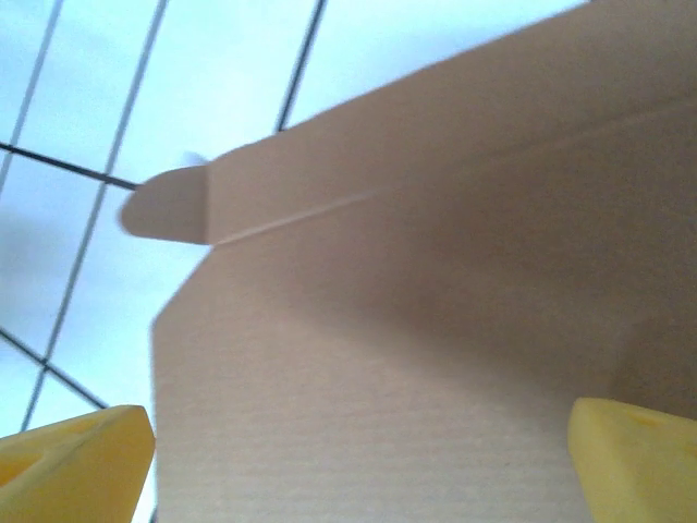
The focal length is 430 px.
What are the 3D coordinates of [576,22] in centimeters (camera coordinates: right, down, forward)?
(6.9, -7.3, 12.8)

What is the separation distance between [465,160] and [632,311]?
0.210 feet

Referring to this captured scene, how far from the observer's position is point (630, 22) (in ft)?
0.40

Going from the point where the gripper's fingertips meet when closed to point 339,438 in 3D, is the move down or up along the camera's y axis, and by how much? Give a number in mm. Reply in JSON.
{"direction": "down", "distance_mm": 23}

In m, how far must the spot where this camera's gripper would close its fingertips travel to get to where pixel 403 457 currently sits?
0.05

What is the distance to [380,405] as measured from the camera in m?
0.14

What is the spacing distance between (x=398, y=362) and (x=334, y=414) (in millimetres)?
29

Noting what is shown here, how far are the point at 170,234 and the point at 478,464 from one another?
0.15 metres

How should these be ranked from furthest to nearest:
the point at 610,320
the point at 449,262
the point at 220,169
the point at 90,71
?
the point at 90,71
the point at 220,169
the point at 449,262
the point at 610,320

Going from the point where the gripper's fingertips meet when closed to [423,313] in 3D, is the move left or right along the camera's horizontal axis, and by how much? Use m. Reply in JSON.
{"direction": "right", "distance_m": 0.022}

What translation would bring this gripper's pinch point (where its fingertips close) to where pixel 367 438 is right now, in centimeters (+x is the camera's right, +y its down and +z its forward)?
(0.4, 2.1, 4.6)

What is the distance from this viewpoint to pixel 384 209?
0.484 feet

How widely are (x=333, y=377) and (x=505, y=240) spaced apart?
0.236 ft

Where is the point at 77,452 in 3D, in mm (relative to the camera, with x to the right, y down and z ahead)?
(-45, 31, 71)

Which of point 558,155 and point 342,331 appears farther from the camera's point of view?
point 342,331

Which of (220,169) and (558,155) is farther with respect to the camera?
(220,169)

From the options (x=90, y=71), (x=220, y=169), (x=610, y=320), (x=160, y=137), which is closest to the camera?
(x=610, y=320)

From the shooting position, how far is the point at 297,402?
15.2cm

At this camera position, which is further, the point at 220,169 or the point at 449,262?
the point at 220,169

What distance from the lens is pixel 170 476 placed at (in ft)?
0.57

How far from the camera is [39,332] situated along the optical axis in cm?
22.5

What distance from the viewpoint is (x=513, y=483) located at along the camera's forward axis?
11.9cm

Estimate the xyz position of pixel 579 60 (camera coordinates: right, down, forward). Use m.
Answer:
(0.069, -0.061, 0.126)

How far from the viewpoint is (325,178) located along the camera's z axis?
0.16 metres

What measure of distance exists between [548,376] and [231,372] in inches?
4.41

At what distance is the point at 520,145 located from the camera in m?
0.13

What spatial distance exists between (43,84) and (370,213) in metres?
0.24
